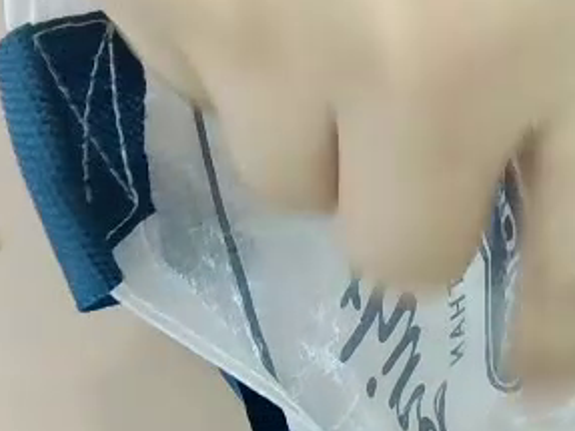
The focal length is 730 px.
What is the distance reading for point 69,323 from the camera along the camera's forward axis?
1.198 ft

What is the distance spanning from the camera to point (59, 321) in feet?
1.20

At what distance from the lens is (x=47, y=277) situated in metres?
0.36

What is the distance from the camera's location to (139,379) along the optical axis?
14.33 inches

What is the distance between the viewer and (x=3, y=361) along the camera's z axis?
1.206 ft

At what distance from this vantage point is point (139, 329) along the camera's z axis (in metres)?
0.36

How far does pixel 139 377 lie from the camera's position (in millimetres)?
364
